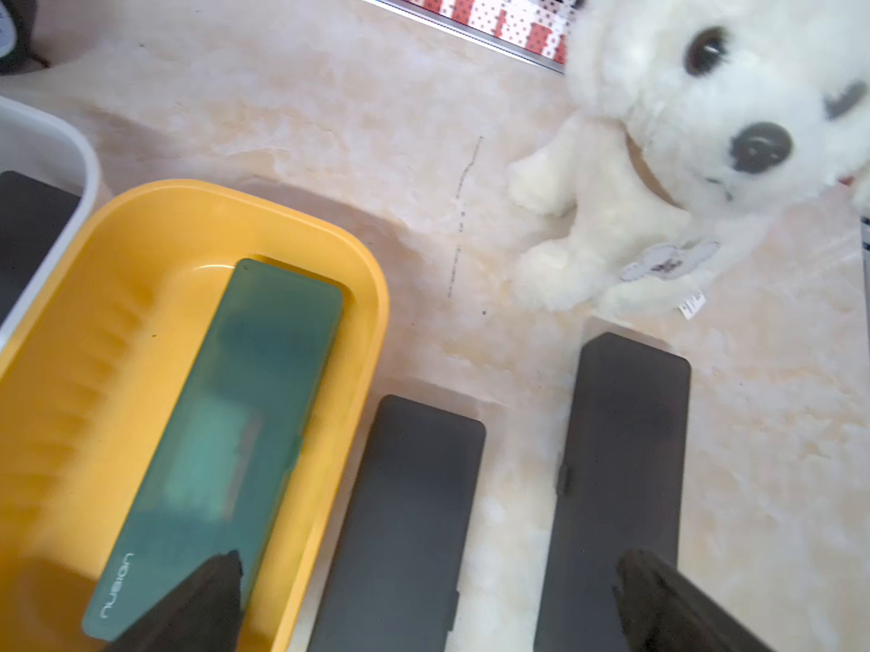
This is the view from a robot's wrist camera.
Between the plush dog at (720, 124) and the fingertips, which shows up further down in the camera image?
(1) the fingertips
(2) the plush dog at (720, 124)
1
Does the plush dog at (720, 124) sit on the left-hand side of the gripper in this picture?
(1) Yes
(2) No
2
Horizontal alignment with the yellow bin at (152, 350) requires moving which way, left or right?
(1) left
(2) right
1
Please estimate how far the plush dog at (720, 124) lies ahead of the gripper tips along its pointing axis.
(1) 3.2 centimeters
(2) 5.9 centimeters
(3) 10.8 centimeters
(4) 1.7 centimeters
3
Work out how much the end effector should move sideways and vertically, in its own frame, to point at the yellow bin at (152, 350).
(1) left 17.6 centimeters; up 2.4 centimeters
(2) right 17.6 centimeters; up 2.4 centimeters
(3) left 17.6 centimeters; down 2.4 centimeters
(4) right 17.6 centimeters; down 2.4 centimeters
3
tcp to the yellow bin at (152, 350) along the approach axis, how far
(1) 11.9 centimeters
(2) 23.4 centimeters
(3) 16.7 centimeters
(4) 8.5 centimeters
3
